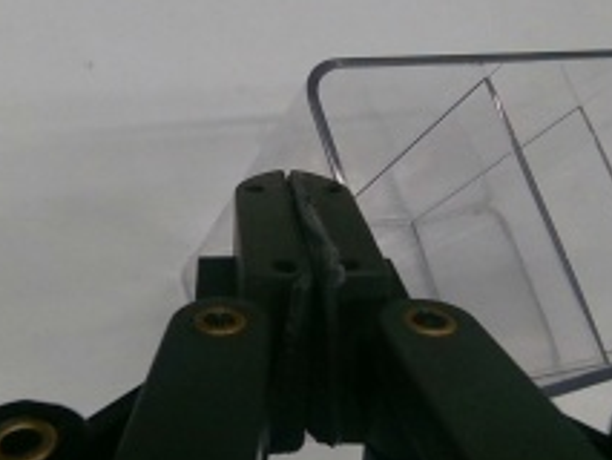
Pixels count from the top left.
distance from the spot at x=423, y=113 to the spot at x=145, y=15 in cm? 13
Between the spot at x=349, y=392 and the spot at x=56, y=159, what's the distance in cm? 14
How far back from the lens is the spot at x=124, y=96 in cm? 20
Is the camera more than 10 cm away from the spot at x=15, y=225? yes
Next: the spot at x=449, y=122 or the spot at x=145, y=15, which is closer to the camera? spot at x=449, y=122
